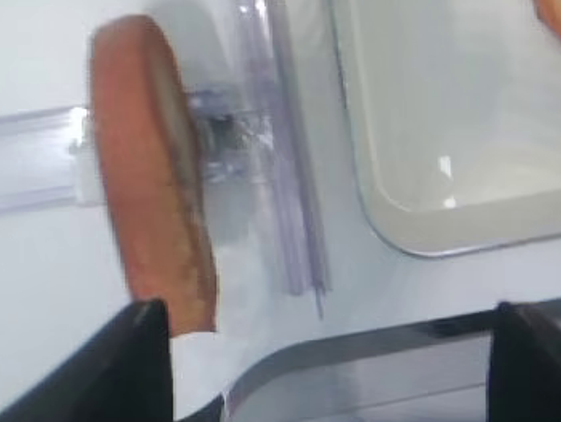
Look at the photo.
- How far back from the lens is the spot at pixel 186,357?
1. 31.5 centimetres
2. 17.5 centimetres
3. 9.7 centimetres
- 1
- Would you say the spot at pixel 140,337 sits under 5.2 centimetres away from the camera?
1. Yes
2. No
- 2
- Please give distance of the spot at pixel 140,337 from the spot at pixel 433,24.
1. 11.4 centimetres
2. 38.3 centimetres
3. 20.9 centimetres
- 3
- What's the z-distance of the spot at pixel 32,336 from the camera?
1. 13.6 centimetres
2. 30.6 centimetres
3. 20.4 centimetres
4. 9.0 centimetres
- 2
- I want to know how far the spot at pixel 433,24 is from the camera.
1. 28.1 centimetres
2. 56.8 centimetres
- 1
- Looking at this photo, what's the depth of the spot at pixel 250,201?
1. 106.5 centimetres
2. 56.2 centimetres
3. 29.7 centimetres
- 3
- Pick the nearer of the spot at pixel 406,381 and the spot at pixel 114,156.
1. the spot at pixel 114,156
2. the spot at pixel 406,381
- 1
